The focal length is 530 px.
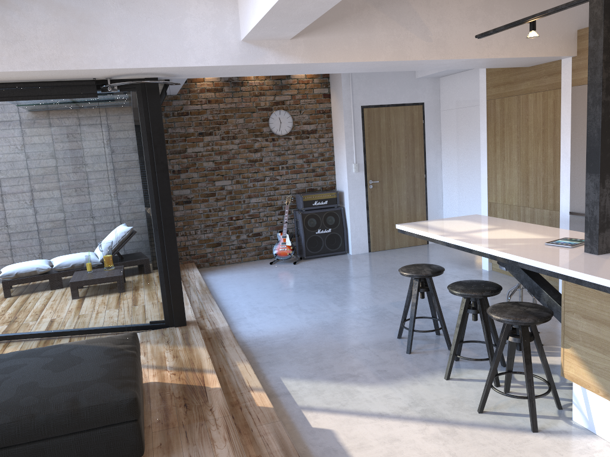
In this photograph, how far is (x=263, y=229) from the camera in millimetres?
7785

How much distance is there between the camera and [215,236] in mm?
7584

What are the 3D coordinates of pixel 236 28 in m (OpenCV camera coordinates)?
(-0.49, -1.49, 3.80)

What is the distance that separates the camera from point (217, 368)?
383 centimetres

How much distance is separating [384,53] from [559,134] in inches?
80.4

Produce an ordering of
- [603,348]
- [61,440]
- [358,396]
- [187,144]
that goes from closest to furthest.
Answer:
[61,440] < [603,348] < [358,396] < [187,144]

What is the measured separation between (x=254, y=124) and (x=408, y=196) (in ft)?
8.23

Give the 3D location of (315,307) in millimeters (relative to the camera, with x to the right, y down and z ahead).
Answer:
(106, 729, 5391)

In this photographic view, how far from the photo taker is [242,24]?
3.71m

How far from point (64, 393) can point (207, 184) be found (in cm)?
516

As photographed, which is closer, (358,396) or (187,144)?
(358,396)

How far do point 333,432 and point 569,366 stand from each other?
1348mm

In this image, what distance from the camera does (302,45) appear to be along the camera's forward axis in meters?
3.96

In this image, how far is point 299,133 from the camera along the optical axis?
774 cm

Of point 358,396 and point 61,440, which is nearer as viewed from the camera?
point 61,440

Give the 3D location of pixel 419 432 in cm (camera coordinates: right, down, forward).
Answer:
(65, 111, 299)

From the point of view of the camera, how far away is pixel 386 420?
314 cm

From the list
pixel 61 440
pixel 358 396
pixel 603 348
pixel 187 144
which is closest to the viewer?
pixel 61 440

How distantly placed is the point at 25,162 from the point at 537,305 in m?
3.94

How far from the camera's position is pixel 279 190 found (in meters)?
7.77

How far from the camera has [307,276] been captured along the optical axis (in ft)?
22.0

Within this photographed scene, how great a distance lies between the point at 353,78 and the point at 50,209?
457cm
